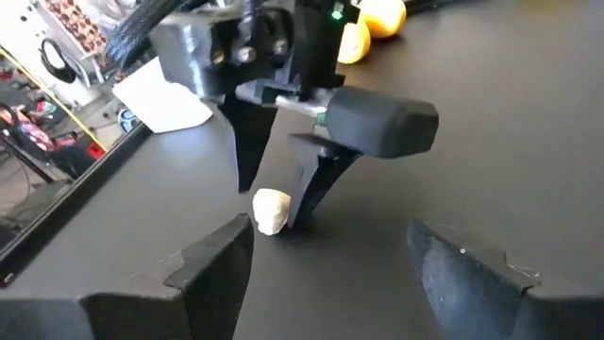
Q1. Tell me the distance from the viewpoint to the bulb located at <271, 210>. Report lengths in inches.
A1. 8.0 in

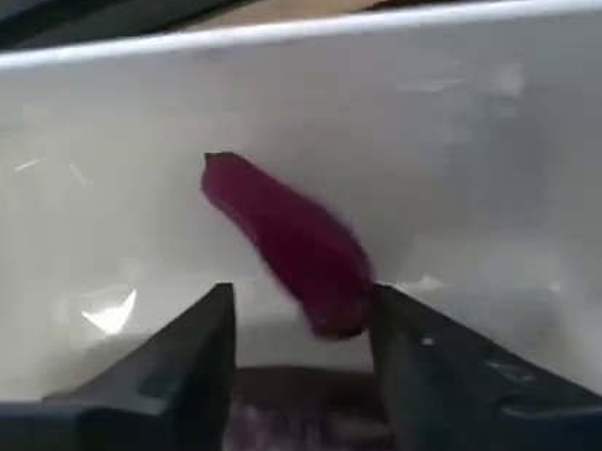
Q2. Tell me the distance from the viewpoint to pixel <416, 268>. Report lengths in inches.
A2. 5.6 in

